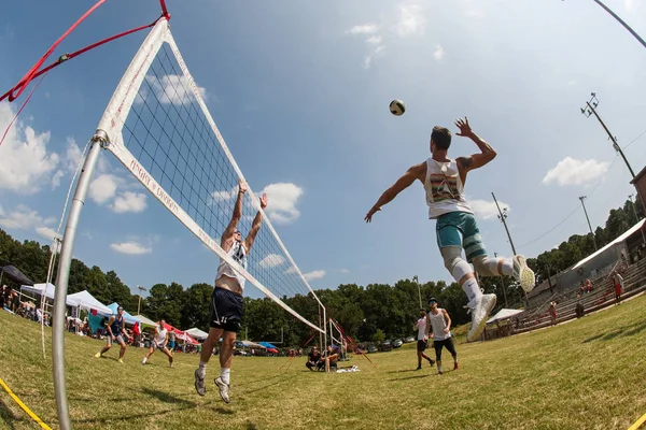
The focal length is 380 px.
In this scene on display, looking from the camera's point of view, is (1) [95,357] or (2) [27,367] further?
(1) [95,357]

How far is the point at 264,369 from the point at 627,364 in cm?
1316

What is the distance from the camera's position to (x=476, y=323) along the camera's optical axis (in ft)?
12.0

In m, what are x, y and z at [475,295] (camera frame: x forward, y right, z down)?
(3.72, 1.48, 0.78)

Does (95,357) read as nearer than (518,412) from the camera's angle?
No

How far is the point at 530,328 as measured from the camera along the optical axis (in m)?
27.5

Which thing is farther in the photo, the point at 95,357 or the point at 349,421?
the point at 95,357

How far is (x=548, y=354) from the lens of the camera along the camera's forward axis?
303 inches

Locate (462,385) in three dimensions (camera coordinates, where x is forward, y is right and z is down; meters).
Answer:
(6.21, 2.27, 2.77)

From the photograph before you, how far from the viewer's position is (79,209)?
2900 millimetres

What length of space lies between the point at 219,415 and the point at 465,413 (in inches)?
114

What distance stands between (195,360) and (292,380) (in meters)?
10.8

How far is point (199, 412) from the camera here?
4723 mm

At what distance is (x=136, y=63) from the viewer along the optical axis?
3836 millimetres

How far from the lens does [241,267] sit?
18.5ft

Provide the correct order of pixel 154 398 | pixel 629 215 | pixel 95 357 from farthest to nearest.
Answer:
pixel 629 215 → pixel 95 357 → pixel 154 398

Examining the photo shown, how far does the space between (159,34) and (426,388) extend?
22.0ft

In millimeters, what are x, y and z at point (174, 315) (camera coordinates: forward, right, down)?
(75188, -29103, 19790)

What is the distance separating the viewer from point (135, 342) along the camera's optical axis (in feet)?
92.5

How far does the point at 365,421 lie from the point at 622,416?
2.58 m

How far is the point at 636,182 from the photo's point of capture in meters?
27.5

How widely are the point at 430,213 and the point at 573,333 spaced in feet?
31.7

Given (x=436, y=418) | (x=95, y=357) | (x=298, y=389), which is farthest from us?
(x=95, y=357)
